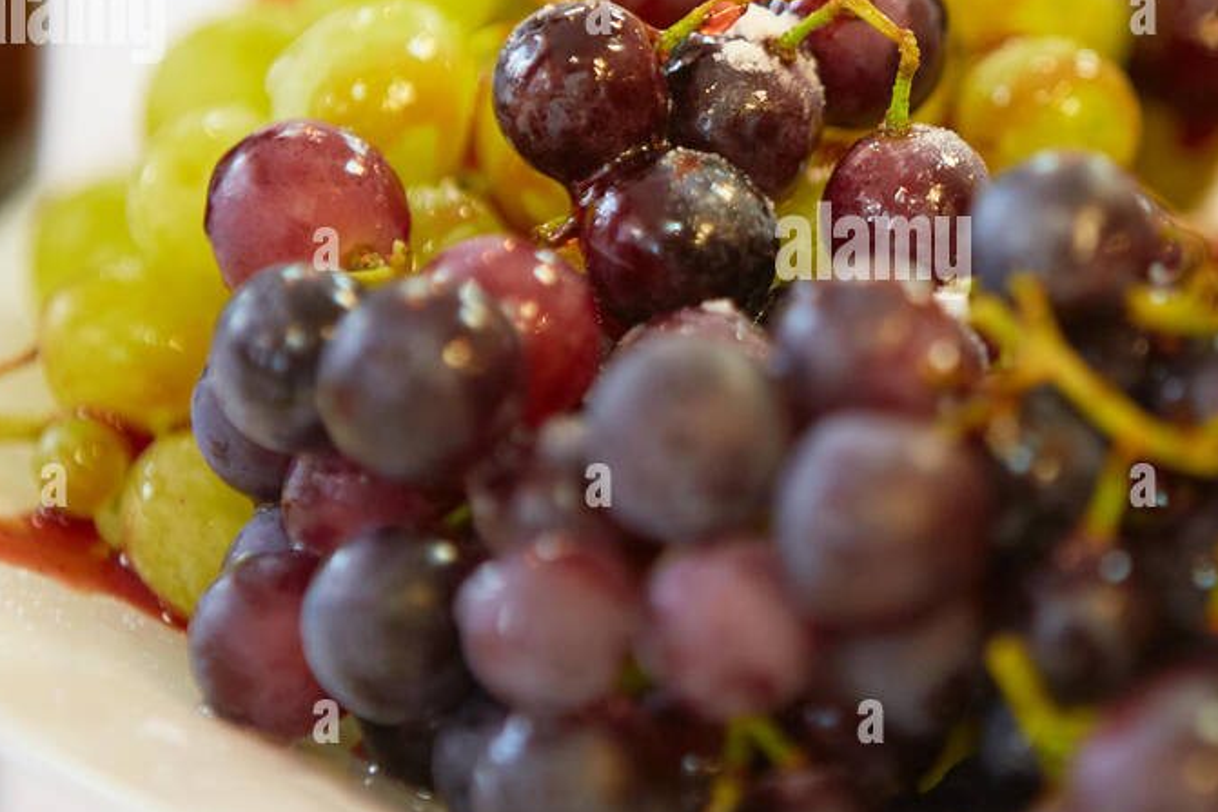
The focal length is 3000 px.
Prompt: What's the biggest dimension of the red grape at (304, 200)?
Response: It's about 1.7 cm long.

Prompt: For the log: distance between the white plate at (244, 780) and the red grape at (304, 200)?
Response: 4.9 cm or so.

